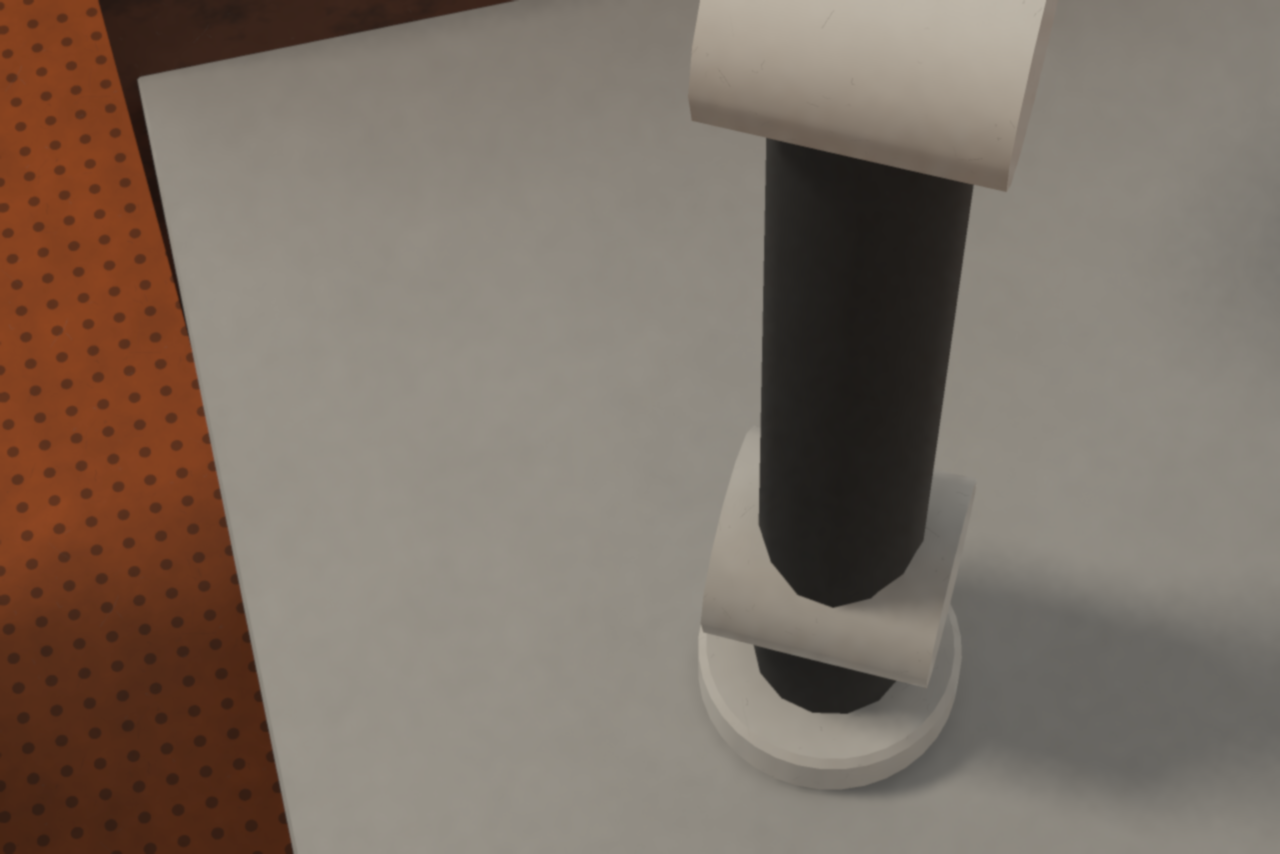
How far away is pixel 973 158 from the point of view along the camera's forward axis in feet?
3.477

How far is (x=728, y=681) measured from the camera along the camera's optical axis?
1.611 meters

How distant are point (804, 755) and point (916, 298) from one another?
0.437m

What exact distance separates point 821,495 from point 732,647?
0.260 m

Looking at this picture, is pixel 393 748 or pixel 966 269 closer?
pixel 393 748

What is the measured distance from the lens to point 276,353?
1744 millimetres

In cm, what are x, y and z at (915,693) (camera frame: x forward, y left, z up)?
(160.7, -13.9, -13.4)

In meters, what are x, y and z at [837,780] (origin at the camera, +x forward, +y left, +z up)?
(1.605, -0.099, -0.178)

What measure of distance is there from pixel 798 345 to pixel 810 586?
0.239m

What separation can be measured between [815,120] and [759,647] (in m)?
0.569

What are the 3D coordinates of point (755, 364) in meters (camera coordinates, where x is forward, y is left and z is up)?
(1.738, -0.063, 0.034)

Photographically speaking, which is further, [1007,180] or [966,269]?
[966,269]

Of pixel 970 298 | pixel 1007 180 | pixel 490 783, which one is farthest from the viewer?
pixel 970 298

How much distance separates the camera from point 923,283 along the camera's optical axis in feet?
3.943

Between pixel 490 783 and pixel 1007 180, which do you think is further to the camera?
pixel 490 783

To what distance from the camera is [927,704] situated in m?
1.604

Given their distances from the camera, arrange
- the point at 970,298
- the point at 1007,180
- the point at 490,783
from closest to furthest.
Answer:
1. the point at 1007,180
2. the point at 490,783
3. the point at 970,298

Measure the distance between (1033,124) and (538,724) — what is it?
1.506ft

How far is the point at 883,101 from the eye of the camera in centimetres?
105.2

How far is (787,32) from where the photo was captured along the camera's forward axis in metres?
1.048

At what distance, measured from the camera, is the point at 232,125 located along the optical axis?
1.815 meters

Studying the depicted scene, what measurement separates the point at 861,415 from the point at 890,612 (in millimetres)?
208

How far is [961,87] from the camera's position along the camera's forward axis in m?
1.042
